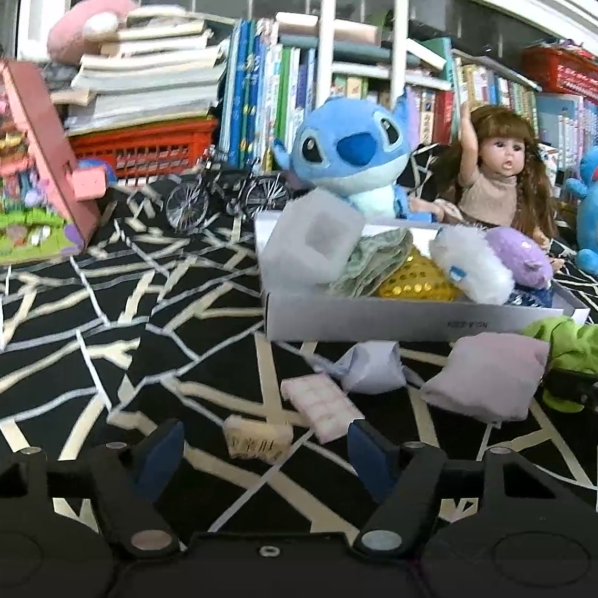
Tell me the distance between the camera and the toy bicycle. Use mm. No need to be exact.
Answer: 490 mm
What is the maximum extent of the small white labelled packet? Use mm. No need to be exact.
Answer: 32 mm
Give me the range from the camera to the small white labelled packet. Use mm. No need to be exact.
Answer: 171 mm
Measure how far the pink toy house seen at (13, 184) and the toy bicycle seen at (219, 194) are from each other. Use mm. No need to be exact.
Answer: 262 mm
